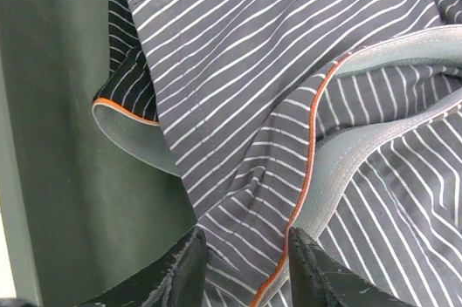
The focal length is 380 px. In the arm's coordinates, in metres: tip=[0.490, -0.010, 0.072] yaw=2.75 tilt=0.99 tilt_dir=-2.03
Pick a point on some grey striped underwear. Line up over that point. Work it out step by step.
Grey striped underwear: pixel (326, 97)
Spot straight below the gripper: (246, 238)
Offset right in the image ≈ 0.031 m
Offset up in the image ≈ 0.056 m
Image right, in the arm's axes = (cos(yaw), sin(yaw)) = (cos(2.75), sin(2.75)) = (-0.924, 0.382)
Image up, in the arm's axes = (-sin(yaw), cos(yaw)) = (-0.382, -0.924)
Move = offset right × image right + offset up × image up = 0.031 × (-0.924, 0.382) + 0.056 × (-0.382, -0.924) = (-0.050, -0.040) m
Goal = tip + move = (0.490, -0.010) + (-0.050, -0.040) = (0.440, -0.050) m
Distance to move = √((-0.050)² + (-0.040)²) = 0.064 m
Lined up to begin with (within 0.02 m)? 0.064 ≥ 0.02, so no
